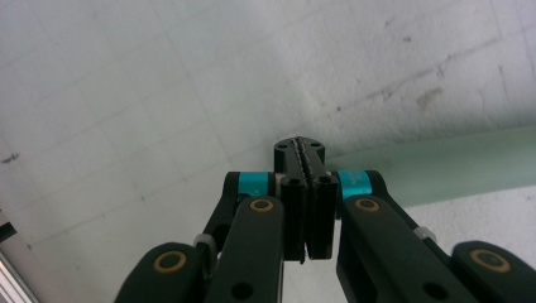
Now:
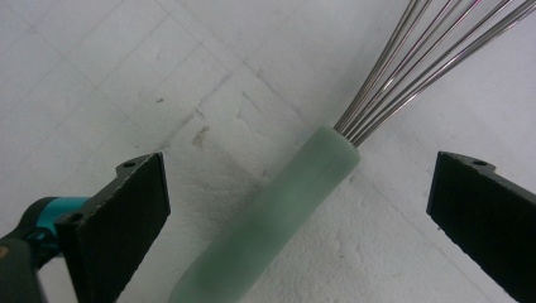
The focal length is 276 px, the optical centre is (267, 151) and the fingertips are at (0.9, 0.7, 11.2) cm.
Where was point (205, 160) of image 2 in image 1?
[420, 125]
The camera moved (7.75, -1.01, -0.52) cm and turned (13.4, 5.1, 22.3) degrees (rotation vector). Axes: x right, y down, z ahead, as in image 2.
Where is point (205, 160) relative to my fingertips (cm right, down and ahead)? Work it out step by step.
In image 1: (420, 125)
Lens distortion: small
Without the rotation = (420, 125) rotated by (-13.4, -5.1, -22.3) degrees = (380, 139)
Disparity in x = 380 - 205 = 175 px
Pixels from centre = 380 - 267 = 113 px
Depth = (focal length * move right - pixels from centre * move ahead) / disparity = (276 * 7.75 - 113 * (-0.52)) / 175 = (2139 - (-58.76)) / 175 = 2197.76 / 175 = 12.6 cm
Right of the camera = (x - centre x) * depth / focal length = (205 - 267) * 12.6 / 276 = -2.8 cm
Down from the camera = (y - centre y) * depth / focal length = (160 - 151) * 12.6 / 276 = 0.4 cm
From the fingertips = (right, down, depth) - fingertips = (-2.8, 0.4, 12.6) - (0.9, 0.7, 11.2) = (-3.7, -0.3, 1.4) cm
Between the fingers? maybe
